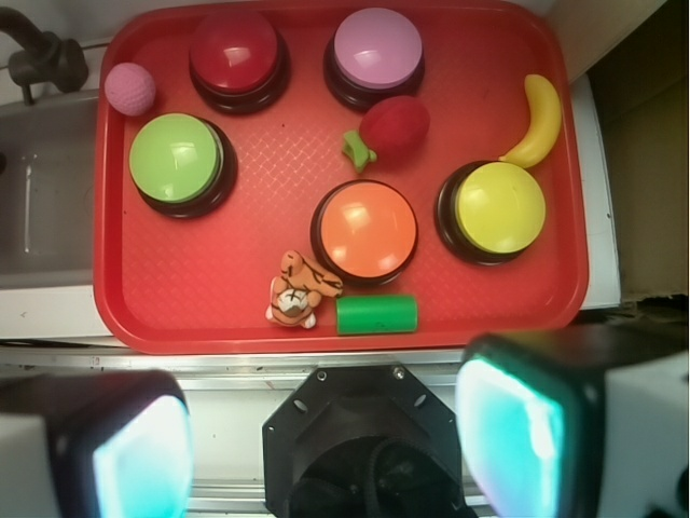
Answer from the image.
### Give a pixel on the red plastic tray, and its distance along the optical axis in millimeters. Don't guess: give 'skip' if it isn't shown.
column 216, row 313, 296 mm

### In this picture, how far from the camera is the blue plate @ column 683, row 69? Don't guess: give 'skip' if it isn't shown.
skip

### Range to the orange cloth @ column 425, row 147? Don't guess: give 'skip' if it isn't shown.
skip

